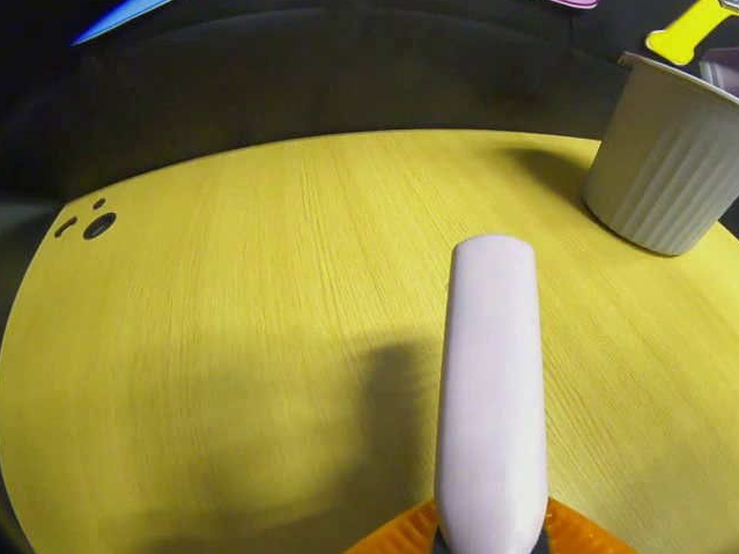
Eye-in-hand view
**Question:** Find the yellow wooden desktop. Give the pixel, then the depth in centimeters.
**Answer:** column 233, row 302, 31.4 cm

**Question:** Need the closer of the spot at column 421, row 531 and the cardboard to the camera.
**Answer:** no cardboard in this image

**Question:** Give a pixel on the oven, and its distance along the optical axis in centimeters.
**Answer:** no oven in view

